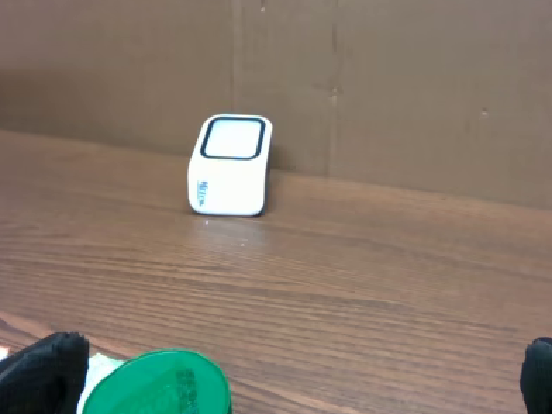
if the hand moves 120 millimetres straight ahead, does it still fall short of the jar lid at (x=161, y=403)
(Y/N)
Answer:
N
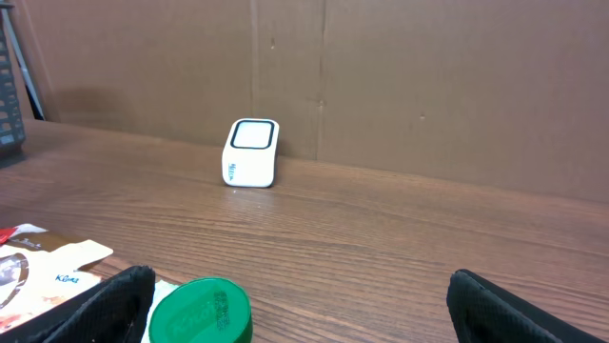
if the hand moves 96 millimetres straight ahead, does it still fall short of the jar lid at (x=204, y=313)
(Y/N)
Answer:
N
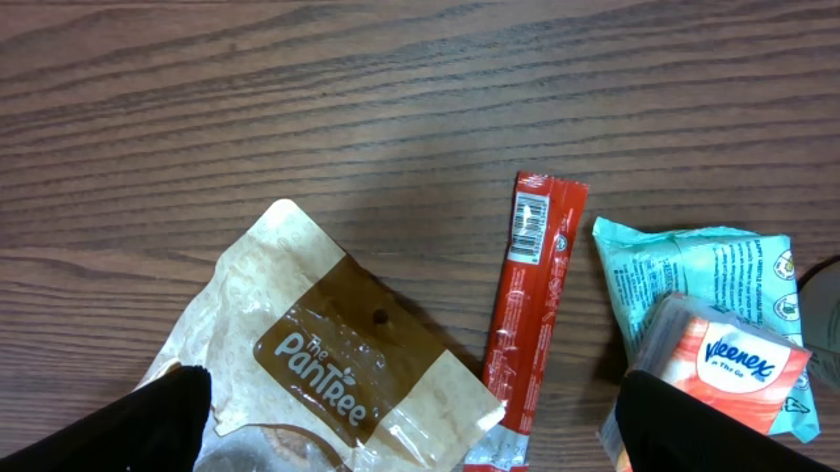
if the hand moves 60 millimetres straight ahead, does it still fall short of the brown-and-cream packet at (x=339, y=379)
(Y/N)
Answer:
Y
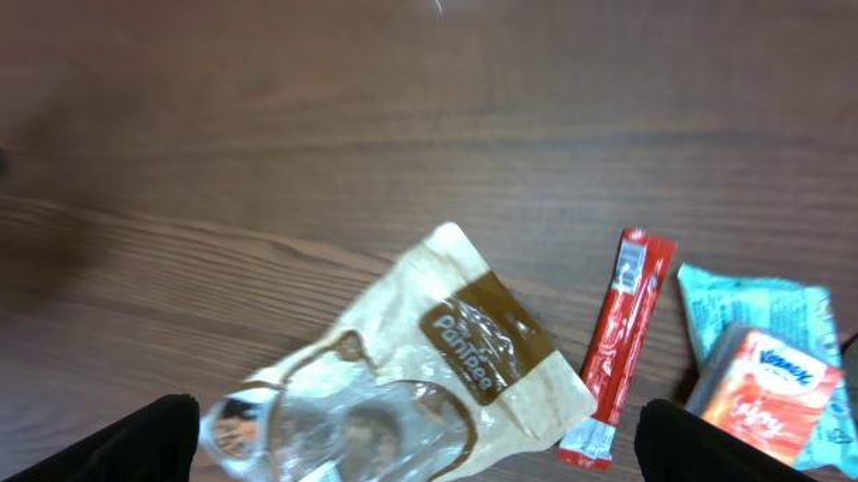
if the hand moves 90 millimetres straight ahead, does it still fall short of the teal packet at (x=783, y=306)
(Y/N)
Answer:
Y
